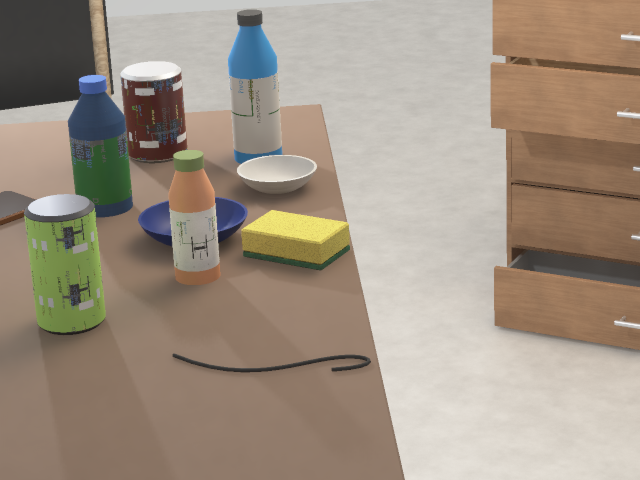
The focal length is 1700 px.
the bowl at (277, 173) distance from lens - 2.00m
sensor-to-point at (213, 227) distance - 1.71m
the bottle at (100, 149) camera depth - 1.88m
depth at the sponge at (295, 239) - 1.74m
